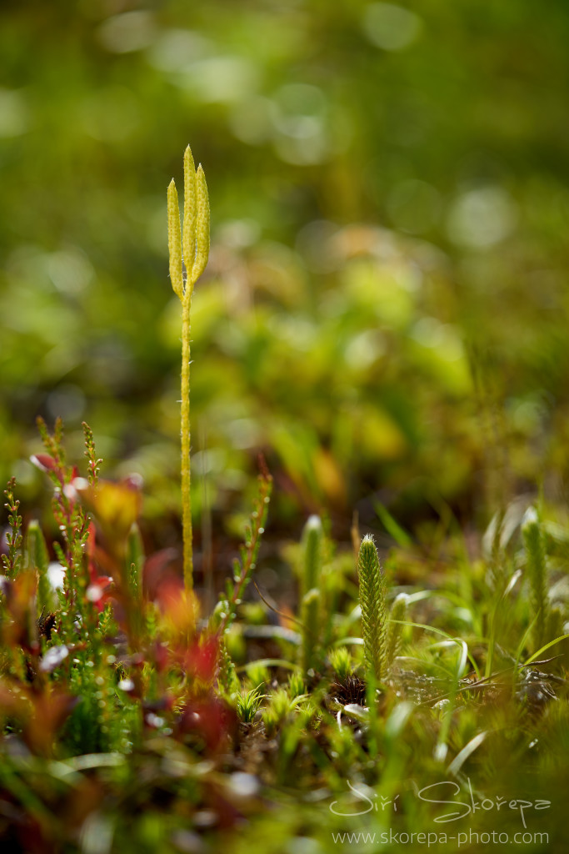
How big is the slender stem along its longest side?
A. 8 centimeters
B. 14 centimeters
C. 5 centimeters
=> A
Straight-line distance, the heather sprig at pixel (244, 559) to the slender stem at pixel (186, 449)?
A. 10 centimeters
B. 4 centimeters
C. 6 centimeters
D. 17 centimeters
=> B
